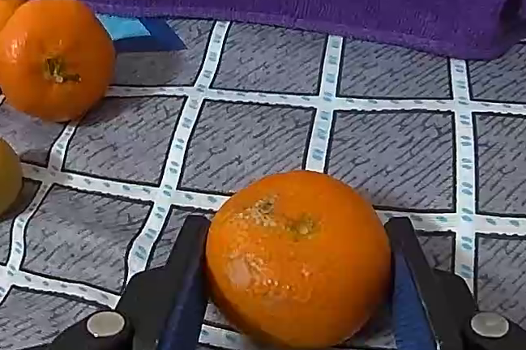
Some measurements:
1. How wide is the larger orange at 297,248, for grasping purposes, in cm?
4 centimetres.
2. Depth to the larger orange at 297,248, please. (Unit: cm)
10 centimetres.
